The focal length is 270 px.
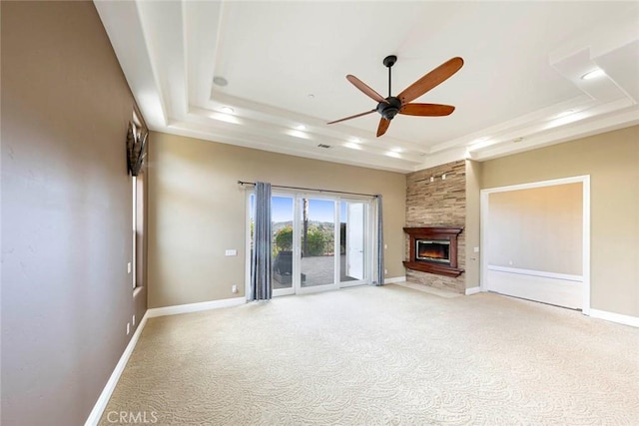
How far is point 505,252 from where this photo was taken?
902 cm

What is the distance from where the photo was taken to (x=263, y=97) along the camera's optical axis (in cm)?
403

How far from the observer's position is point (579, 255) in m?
7.41

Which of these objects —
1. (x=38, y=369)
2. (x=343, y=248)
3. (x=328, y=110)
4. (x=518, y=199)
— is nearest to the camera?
(x=38, y=369)

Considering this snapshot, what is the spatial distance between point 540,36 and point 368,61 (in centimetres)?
173

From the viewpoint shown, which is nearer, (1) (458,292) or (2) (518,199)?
(1) (458,292)

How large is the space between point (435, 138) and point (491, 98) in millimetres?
1827

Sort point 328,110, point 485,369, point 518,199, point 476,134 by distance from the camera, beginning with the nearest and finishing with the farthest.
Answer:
point 485,369, point 328,110, point 476,134, point 518,199

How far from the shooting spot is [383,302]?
5309 millimetres

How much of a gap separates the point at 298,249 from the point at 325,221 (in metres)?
1.00

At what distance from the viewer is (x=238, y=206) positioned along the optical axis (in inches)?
204

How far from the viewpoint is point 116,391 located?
2443 mm

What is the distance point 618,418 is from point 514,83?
3.71 meters

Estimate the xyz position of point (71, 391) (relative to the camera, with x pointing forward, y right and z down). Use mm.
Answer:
(1707, -1591, 1146)

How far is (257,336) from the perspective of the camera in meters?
3.66

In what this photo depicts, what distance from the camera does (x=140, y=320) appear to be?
151 inches

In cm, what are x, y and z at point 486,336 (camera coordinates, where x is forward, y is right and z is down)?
(371, 233, 173)

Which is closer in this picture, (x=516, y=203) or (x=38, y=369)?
(x=38, y=369)

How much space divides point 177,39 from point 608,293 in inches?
279

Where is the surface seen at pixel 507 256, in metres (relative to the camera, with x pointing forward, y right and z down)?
(8.97, 6.34, 1.48)

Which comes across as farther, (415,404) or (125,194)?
(125,194)

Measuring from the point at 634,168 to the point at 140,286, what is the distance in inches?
311

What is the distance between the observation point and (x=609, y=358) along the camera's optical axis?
10.2 ft
